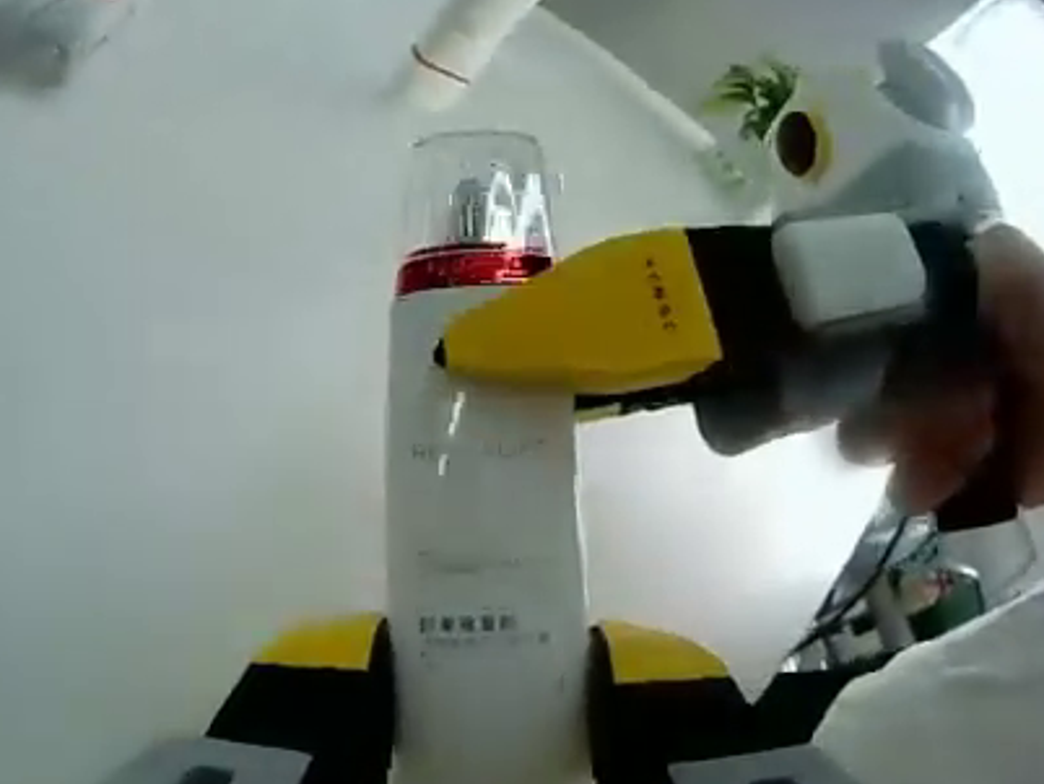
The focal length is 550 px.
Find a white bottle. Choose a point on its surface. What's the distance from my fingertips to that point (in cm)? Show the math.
Where the fingertips would meet: at (488, 587), depth ≈ 12.4 cm
White bottle: at (489, 624), depth ≈ 8.8 cm
Forward = object depth − fingertip depth = 8.8 − 12.4 = -3.6 cm
Right of the fingertips ≈ 0.1 cm
Down from the fingertips ≈ -0.8 cm
Straight-line distance = √(forward² + right² + down²) = √((-3.6)² + 0.1² + (-0.8)²) = 3.7 cm
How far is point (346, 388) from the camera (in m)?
0.168
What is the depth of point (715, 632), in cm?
21.4
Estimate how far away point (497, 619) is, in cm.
8.9
